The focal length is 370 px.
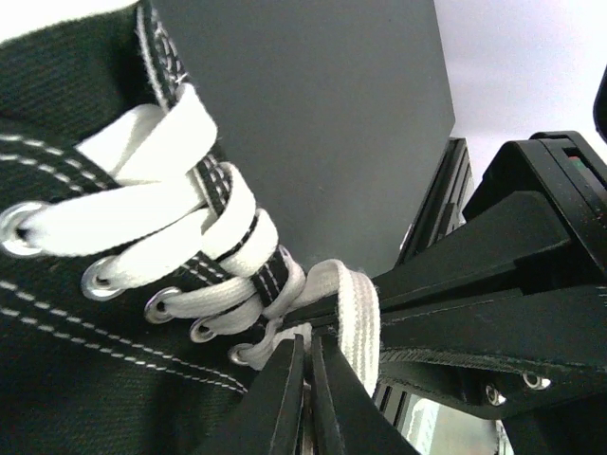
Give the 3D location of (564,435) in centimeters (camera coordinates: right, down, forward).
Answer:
(7.6, 6.0, 10.8)

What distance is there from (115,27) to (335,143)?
17.4 centimetres

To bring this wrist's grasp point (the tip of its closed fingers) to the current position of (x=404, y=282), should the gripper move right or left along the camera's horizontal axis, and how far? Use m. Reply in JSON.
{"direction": "right", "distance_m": 0.026}

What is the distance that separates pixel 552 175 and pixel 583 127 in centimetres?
57.1

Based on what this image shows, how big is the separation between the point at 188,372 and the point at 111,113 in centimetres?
6.4

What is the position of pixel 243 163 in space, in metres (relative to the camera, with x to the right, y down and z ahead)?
(-0.026, -0.028, 0.158)

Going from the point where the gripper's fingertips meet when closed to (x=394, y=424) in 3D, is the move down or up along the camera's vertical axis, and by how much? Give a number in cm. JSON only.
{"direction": "down", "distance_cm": 11.2}

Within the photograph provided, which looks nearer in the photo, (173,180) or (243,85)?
(173,180)

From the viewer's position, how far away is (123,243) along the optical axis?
69 mm

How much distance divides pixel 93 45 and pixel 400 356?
9.1 cm

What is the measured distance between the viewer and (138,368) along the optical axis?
3.22 inches

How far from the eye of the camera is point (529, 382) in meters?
0.09

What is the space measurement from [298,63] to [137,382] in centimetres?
17.4

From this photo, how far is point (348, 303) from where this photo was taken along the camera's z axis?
9.4 centimetres

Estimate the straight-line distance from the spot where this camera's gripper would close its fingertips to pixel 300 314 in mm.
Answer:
12

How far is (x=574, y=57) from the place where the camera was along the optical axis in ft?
1.65

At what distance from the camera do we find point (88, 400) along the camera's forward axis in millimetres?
73

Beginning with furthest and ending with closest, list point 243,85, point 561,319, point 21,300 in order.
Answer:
point 243,85
point 561,319
point 21,300

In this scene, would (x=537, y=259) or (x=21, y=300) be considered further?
(x=537, y=259)

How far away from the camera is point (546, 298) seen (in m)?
0.09

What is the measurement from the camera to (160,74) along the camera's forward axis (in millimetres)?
70

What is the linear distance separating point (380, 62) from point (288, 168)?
17.8 centimetres

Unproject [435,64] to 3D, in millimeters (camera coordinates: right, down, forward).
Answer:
(172, -217, 485)

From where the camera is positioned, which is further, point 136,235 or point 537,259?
point 537,259

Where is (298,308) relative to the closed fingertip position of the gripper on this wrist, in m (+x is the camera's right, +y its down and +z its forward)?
(-0.002, -0.012, 0.006)

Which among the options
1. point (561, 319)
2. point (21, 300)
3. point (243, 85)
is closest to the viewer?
point (21, 300)

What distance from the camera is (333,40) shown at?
0.779ft
